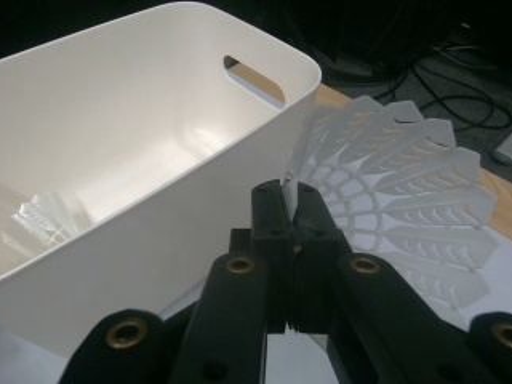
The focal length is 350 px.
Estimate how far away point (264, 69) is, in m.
0.295
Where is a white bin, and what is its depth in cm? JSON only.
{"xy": [109, 119], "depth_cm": 34.1}
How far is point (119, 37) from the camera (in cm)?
30.2
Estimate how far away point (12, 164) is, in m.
0.300
